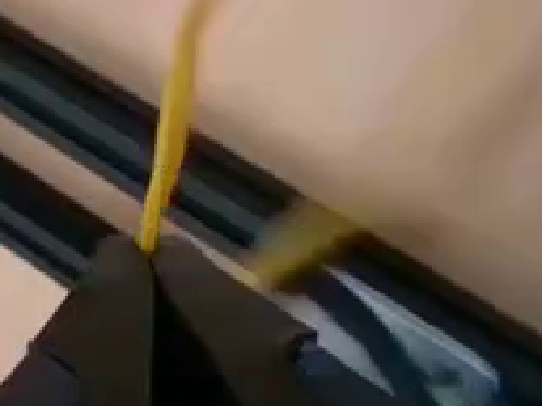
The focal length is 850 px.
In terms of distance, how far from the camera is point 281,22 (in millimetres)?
233

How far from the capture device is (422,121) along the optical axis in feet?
0.772

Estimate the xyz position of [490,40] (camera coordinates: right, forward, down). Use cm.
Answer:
(5.0, 21.7, -3.9)

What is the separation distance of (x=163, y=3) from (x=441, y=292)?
112 millimetres

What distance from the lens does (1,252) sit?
33.1cm

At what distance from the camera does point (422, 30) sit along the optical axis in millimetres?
221

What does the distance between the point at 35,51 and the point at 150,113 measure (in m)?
0.043

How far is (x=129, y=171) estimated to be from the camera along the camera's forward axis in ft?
0.851

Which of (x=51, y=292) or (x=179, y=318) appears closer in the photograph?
(x=179, y=318)

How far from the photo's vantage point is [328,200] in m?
0.260

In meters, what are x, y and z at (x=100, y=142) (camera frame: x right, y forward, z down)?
(-0.052, 0.258, -0.018)

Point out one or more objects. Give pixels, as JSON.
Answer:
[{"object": "yellow rubber band", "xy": [184, 108]}]

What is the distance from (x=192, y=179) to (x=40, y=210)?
0.228 ft

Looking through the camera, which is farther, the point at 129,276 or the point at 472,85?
the point at 472,85

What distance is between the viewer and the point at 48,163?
291 mm

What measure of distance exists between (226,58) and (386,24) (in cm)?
4.6

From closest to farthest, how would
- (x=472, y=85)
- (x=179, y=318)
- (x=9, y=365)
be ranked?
(x=179, y=318), (x=472, y=85), (x=9, y=365)

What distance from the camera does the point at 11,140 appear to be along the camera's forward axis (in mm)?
292
